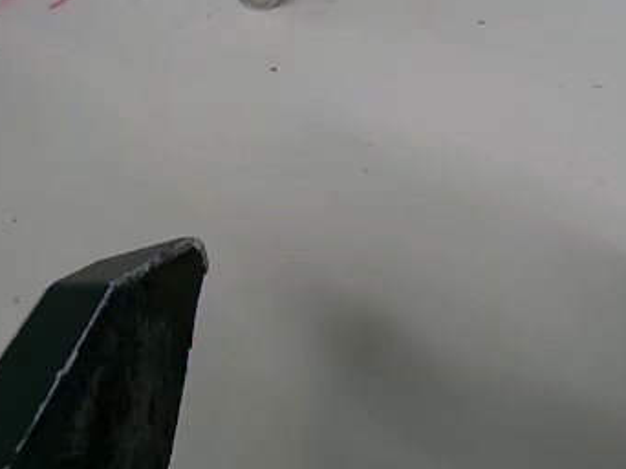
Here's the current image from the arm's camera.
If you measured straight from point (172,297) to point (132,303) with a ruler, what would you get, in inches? My estimate is 0.6 inches.
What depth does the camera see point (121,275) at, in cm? It's about 7.7 centimetres away.
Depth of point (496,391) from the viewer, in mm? Maybe 121 millimetres.
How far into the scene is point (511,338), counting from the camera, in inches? Depth: 5.0 inches.
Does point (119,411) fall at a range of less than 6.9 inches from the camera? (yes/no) yes
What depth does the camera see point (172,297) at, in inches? 3.6 inches or so.
